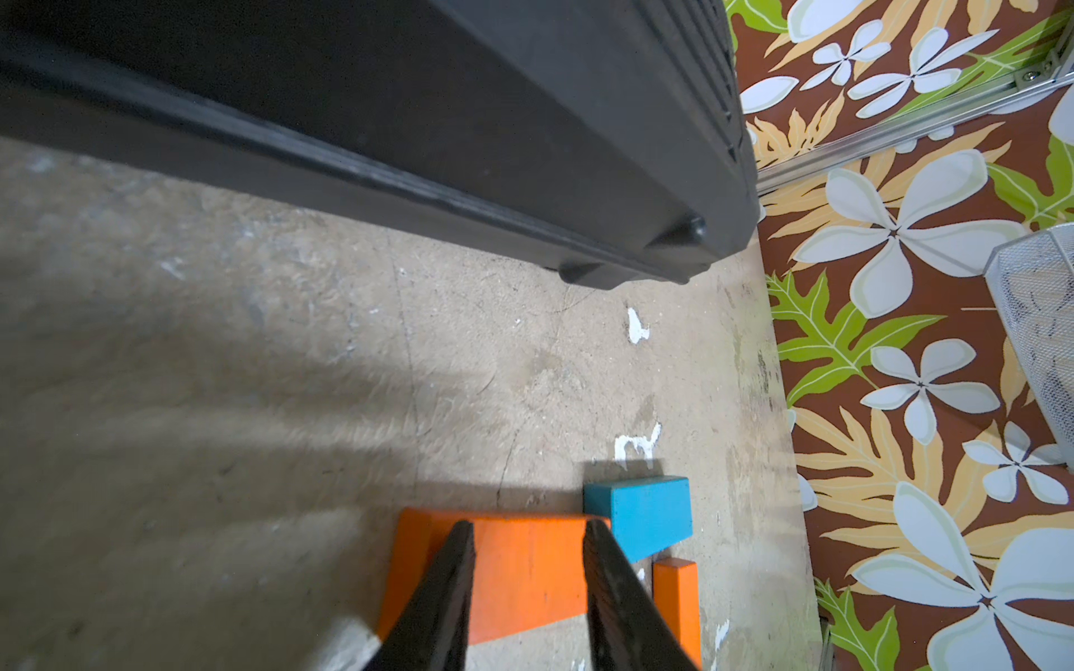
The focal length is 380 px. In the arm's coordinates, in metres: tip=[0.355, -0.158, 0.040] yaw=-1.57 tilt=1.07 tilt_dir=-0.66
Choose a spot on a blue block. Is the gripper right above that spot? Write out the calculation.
Blue block: pixel (646, 506)
Spot straight below the gripper: (489, 534)
Error right in the image ≈ 0.101 m
Error up in the image ≈ -0.003 m
Image right, in the arm's axes = (cos(yaw), sin(yaw)) = (cos(-1.57), sin(-1.57)) = (0.001, -1.000)
Image up, in the arm's axes = (-sin(yaw), cos(yaw)) = (1.000, 0.001)
Move = error right × image right + error up × image up = 0.101 × (0.001, -1.000) + (-0.003) × (1.000, 0.001) = (-0.003, -0.101) m
New position = tip + move = (0.355, -0.158) + (-0.003, -0.101) = (0.352, -0.259) m
Length of the move = √((-0.003)² + (-0.101)²) = 0.101 m
Lined up (within 0.02 m)? 0.101 ≥ 0.02, so no
